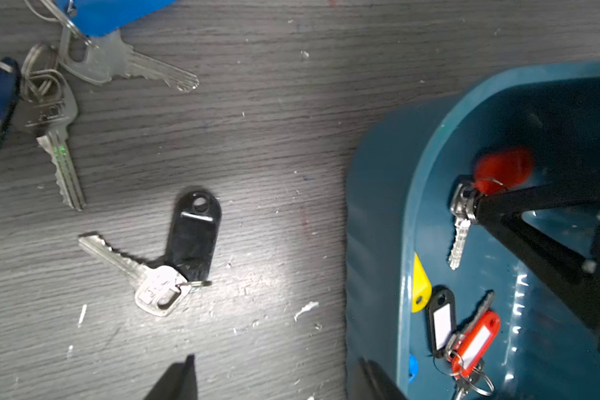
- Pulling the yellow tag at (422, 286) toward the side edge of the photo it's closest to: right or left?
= right
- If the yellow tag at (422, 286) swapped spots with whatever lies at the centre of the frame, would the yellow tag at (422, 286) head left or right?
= left
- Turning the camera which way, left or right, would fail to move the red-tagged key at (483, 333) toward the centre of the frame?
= left
